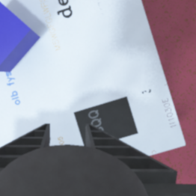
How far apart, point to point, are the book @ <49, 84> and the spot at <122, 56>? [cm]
Roughly 5.4 cm

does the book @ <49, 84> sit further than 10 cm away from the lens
Yes

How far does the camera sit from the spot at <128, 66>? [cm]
Roughly 17.3 cm

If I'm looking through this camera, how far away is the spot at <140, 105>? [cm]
Roughly 17.6 cm

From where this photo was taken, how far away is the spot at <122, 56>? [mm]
Roughly 172 mm

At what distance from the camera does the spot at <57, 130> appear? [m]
Roughly 0.174 m

